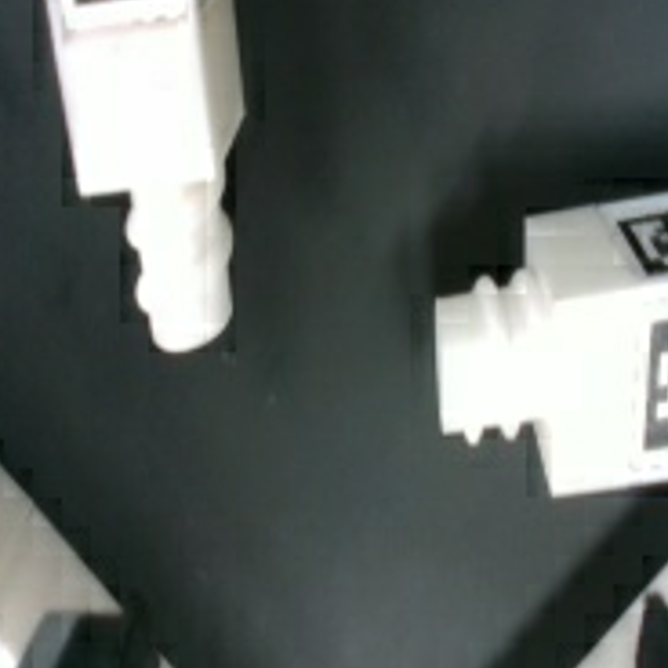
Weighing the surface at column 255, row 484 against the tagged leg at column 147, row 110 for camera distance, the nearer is the tagged leg at column 147, row 110.
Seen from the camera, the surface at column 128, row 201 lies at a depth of 160 mm.
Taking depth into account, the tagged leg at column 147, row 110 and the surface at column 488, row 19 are 82 mm apart.
